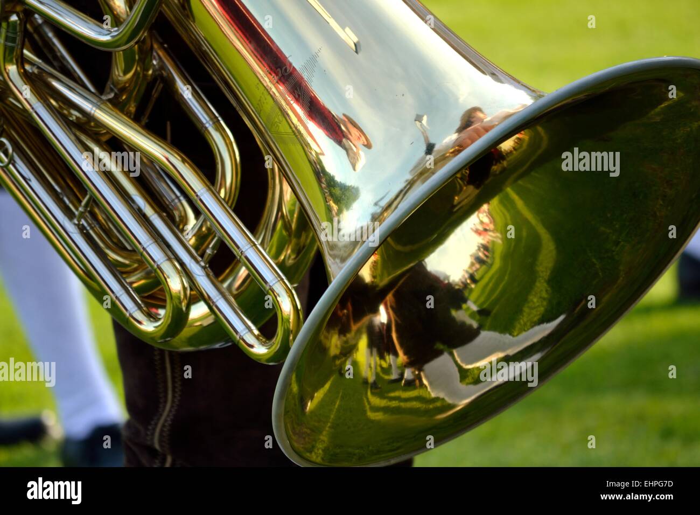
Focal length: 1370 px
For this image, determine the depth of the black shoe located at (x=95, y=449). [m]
Approximately 3.106 meters.
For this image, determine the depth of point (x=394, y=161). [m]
Approximately 1.761 meters.
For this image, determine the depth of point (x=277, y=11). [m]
Approximately 1.816 meters.
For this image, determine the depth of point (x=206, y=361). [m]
Approximately 2.398 meters.
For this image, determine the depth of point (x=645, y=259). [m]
Approximately 1.994 meters.
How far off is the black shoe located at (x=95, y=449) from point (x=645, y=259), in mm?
Approximately 1562 millimeters.
